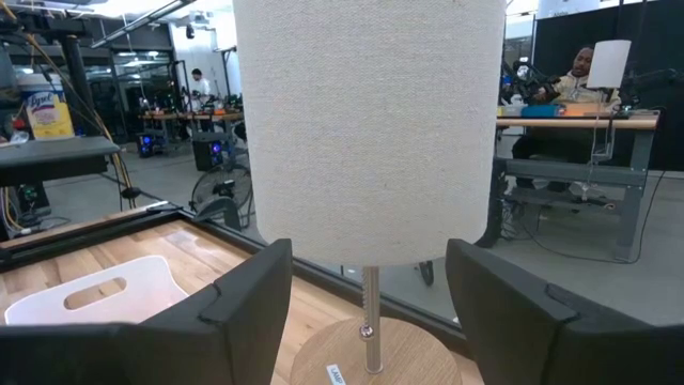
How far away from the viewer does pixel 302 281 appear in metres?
0.492

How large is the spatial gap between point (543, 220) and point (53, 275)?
2.673 metres

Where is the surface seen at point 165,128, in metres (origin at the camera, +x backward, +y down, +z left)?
(-4.664, -0.883, 2.392)

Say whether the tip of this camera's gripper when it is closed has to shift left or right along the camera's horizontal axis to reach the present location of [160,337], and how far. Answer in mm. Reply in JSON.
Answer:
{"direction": "left", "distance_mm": 32}

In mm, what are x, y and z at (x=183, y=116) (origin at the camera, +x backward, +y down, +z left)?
(-4366, -989, 2007)

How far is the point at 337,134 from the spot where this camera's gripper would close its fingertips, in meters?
0.088

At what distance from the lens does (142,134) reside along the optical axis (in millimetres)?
4516

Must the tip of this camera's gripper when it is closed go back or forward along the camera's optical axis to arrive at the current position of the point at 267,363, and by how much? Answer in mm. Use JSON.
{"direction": "back", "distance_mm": 29}

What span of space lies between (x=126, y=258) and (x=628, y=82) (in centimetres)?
272.8

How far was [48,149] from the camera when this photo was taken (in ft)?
2.888

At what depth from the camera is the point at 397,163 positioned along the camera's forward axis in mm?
182

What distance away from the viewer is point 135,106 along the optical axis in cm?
458.2

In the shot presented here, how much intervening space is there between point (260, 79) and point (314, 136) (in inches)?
1.64

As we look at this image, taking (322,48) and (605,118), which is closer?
(322,48)

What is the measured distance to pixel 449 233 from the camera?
0.192 meters

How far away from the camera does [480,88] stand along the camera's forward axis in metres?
0.177

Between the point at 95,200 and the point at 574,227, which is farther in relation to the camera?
the point at 95,200

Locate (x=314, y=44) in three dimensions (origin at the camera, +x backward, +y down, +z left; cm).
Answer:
(-17.1, -7.4, 1.3)

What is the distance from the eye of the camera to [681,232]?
2.119 meters

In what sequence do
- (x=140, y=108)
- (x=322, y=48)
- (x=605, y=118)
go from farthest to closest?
(x=140, y=108), (x=605, y=118), (x=322, y=48)

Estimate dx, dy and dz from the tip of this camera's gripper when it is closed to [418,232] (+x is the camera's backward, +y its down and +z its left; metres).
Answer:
(-0.081, 0.003, -0.032)

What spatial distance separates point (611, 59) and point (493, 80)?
2199 millimetres

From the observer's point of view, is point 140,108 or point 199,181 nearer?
point 199,181

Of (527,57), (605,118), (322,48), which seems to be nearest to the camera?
(322,48)

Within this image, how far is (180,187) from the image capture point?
10.411 ft

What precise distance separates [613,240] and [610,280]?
0.538 m

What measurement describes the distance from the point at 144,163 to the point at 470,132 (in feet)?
16.186
